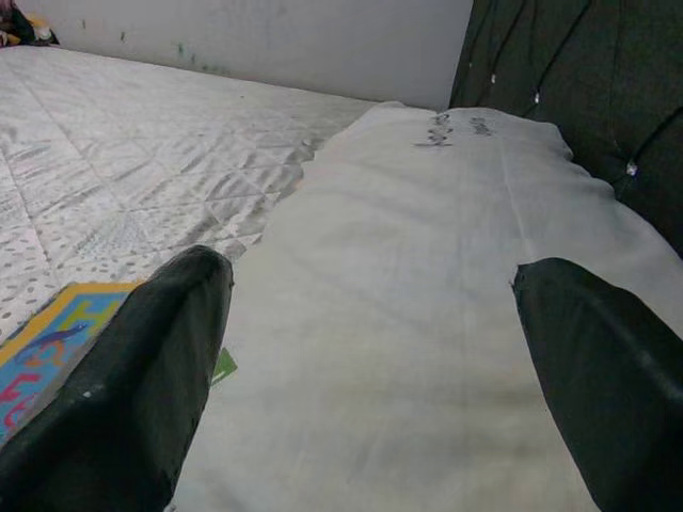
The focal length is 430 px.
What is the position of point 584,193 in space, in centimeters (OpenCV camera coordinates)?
(17.3, -4.2, 30.6)

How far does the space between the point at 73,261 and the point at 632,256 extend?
1.581ft

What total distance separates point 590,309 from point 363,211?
21.7 centimetres

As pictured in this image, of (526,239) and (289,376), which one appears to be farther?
(526,239)

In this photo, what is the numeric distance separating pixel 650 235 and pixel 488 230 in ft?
0.388

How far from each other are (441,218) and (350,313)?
89 millimetres

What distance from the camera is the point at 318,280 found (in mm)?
243

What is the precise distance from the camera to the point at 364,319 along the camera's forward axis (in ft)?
0.683

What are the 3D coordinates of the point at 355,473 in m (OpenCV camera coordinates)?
(0.005, 0.083, 0.162)

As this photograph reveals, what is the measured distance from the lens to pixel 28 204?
1.714ft

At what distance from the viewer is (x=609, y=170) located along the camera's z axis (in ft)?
1.328

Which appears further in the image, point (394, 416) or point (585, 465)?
point (394, 416)

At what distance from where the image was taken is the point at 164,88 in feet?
3.570

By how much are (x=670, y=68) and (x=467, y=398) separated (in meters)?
0.345

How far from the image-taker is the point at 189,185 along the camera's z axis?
0.631 meters

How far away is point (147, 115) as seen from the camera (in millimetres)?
876

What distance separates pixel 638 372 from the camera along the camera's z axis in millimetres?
64

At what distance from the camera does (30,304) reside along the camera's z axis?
1.256ft

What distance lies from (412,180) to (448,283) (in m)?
0.118

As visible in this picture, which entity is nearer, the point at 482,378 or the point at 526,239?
the point at 482,378

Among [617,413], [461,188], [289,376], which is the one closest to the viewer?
[617,413]

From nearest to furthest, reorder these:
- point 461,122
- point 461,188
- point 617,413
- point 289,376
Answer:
point 617,413, point 289,376, point 461,188, point 461,122

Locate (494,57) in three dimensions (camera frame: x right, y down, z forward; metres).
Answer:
(0.300, -0.386, 0.842)
